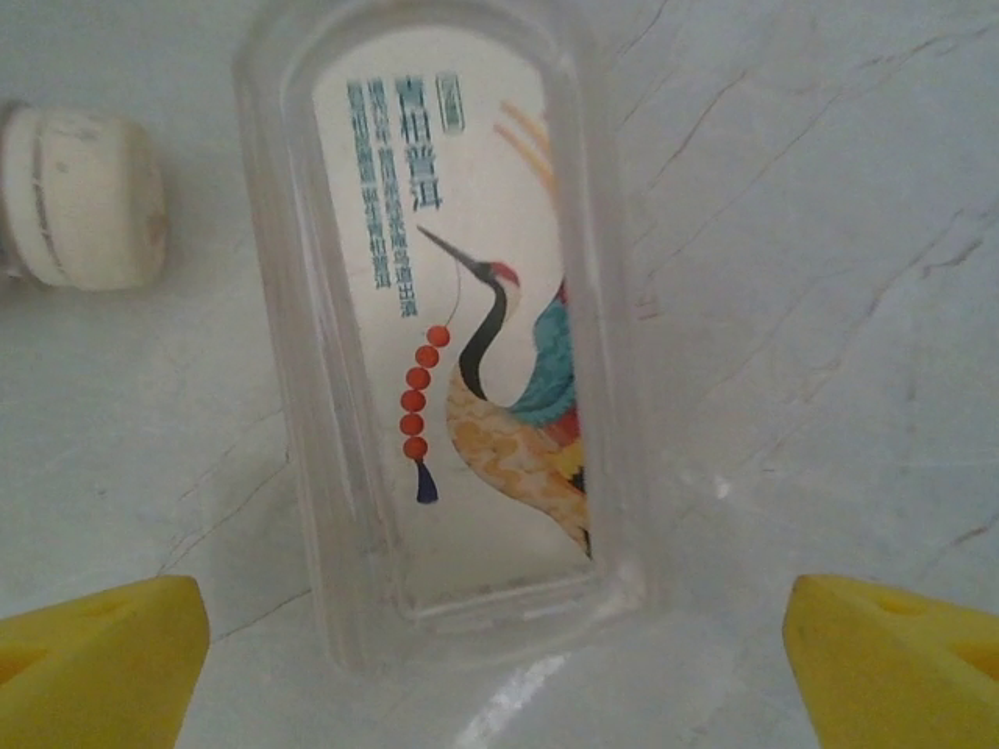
- Suppose the picture is reflected across a vertical line. Would the crane-label bottle at (x=453, y=345) then sit to the left or right of the cream cap at (x=78, y=195)? Return JSON.
- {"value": "left"}
- Which side of the cream cap at (x=78, y=195) is the crane-label bottle at (x=453, y=345) on, left or right? Return JSON.
- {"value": "right"}
- Discarding the one that sits higher in the picture, which of the crane-label bottle at (x=453, y=345) or the cream cap at (x=78, y=195) is kept? Return JSON.
- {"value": "the crane-label bottle"}
